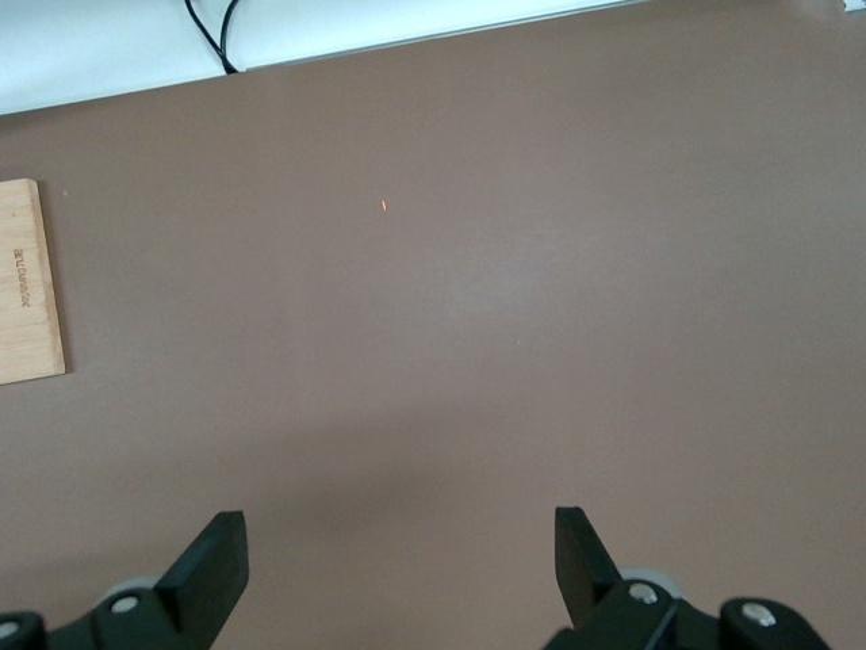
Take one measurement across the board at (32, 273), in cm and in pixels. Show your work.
True size ≈ 23.9 cm
Endpoints: (32, 180), (32, 378)
Size in pixels = 378 − 180 = 198 px
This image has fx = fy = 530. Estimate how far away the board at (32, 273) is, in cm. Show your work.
Distance = focal length × true size / size in pixels = 530 × 23.9 / 198 = 64.0 cm
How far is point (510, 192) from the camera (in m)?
0.633
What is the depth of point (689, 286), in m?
0.627
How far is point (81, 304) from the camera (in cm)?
63.5
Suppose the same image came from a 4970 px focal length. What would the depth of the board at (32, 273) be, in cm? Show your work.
Distance = focal length × true size / size in pixels = 4970 × 23.9 / 198 = 599.9 cm
